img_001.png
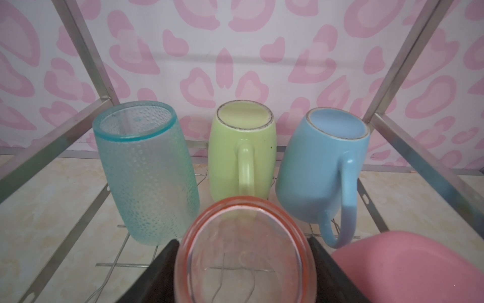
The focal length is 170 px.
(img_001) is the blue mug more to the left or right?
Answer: Right
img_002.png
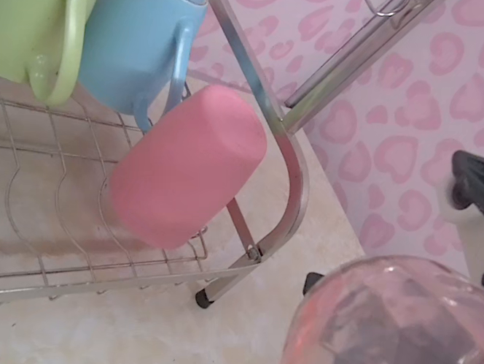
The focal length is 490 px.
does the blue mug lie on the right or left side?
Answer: Left
